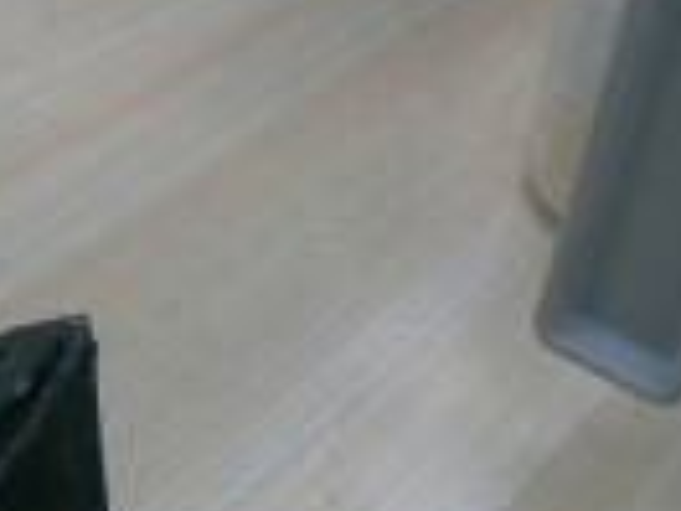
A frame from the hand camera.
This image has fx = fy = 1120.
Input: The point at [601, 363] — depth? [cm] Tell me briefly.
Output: Seen from the camera, the point at [601, 363] lies at a depth of 14.1 centimeters.
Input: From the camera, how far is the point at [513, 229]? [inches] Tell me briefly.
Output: From the lens, the point at [513, 229] is about 7.6 inches away.
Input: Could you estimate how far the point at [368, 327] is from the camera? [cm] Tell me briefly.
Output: Relative to the camera, the point at [368, 327] sits at a depth of 17.8 centimeters.
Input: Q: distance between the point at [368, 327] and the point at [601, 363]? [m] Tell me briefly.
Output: distance from the point at [368, 327] to the point at [601, 363] is roughly 0.046 meters
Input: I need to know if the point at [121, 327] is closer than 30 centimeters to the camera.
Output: yes
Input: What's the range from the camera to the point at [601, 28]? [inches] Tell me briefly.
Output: The range from the camera to the point at [601, 28] is 6.2 inches.
